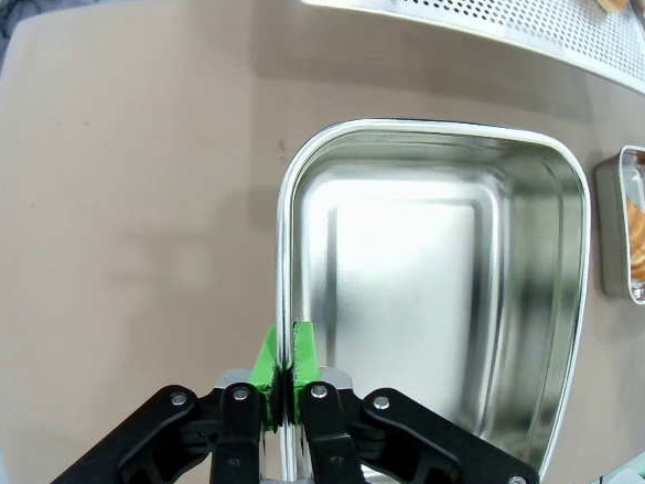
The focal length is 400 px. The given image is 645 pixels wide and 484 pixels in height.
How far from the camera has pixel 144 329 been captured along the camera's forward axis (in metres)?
0.324

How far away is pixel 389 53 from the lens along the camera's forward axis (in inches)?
14.70

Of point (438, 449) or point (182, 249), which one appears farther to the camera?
point (182, 249)

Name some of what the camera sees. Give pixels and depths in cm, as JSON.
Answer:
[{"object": "empty steel pan", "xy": [444, 290], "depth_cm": 21.9}]

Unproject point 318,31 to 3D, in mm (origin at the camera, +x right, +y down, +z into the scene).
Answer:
(-3, -211, 363)

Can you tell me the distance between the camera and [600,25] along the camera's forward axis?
0.254 m

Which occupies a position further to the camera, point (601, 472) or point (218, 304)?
point (601, 472)

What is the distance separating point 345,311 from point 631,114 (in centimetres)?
53.4

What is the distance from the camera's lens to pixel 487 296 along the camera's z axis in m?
0.221

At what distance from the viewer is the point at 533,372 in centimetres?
19.4

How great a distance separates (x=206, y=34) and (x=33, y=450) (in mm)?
461

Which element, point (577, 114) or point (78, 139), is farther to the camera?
point (577, 114)

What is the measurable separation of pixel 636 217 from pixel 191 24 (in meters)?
0.539

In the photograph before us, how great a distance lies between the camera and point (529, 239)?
201 mm

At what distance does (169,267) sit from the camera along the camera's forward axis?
0.330 meters

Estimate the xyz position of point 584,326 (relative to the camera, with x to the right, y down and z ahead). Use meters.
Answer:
(0.311, 0.100, 0.396)

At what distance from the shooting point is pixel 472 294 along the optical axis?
8.72 inches

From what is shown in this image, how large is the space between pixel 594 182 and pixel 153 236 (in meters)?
0.493
